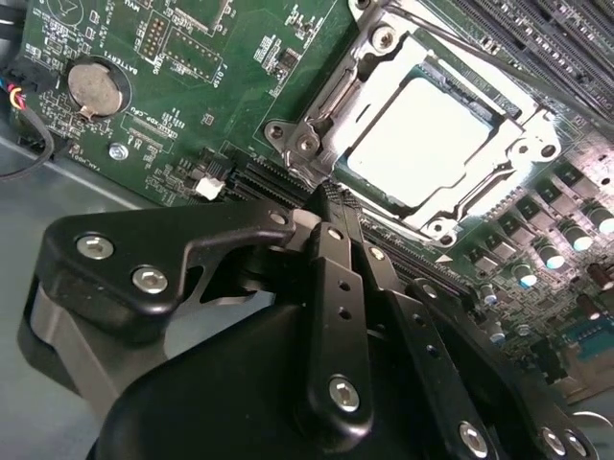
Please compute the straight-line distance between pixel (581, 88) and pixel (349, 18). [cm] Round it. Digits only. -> 9
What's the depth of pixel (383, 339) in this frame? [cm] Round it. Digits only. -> 9
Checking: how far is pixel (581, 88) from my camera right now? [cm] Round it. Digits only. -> 13
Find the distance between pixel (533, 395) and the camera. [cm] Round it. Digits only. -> 9
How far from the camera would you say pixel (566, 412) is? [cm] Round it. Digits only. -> 20
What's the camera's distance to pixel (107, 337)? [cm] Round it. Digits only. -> 7
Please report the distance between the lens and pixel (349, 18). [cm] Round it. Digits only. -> 13
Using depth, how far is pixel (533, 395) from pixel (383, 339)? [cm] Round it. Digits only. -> 4
